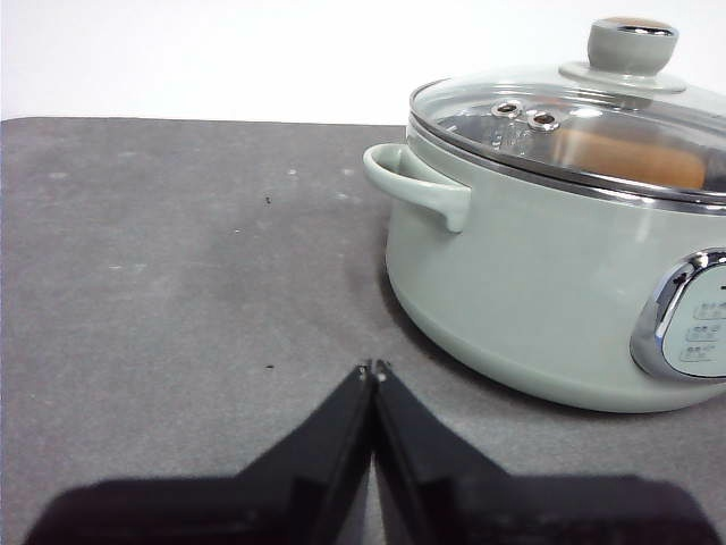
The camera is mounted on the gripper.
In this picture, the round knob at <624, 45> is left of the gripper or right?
Right.
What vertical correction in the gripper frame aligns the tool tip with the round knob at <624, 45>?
Up: 89 millimeters.
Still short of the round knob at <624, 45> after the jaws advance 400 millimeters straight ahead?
No.
